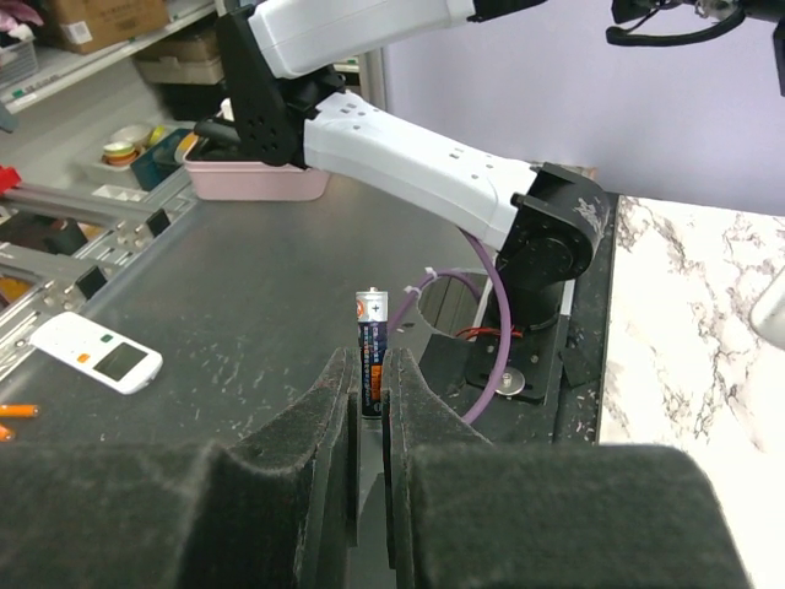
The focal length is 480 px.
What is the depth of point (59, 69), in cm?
163.4
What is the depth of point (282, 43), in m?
0.343
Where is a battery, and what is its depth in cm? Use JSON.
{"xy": [372, 301], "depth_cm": 14.6}
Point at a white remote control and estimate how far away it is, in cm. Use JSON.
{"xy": [91, 349], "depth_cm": 45.1}
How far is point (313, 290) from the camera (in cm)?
51.9
